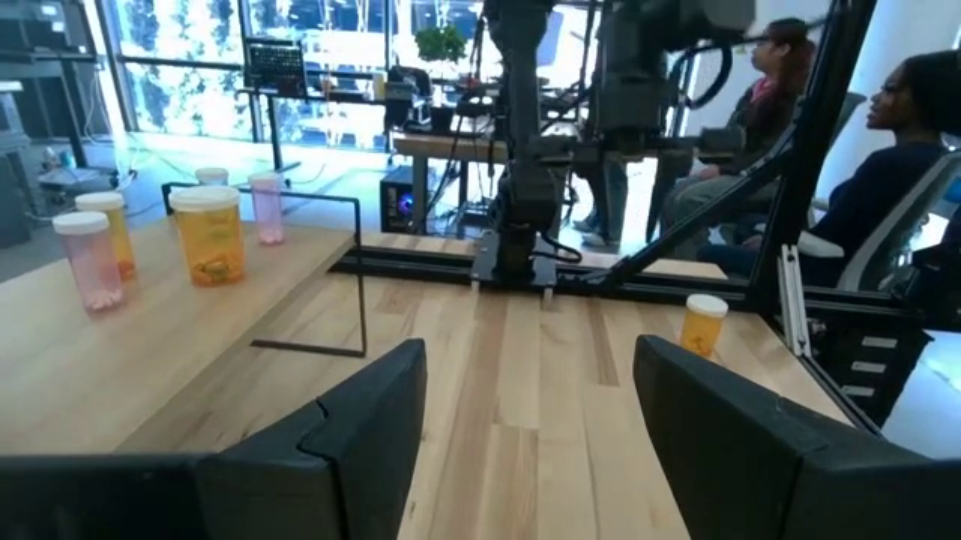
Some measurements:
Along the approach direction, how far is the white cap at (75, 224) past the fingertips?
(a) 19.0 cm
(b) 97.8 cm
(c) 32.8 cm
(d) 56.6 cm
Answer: a
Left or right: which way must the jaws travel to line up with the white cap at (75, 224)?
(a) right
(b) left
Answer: b
